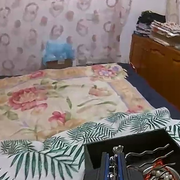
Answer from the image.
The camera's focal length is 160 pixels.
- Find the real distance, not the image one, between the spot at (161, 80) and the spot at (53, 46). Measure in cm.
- 130.7 centimetres
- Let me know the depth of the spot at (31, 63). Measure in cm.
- 189.0 centimetres
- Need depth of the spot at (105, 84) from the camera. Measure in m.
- 1.149 metres
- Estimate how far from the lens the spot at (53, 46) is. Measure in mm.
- 1877 millimetres
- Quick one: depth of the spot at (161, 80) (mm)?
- 1645 millimetres
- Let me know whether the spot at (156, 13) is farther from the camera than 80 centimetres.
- yes
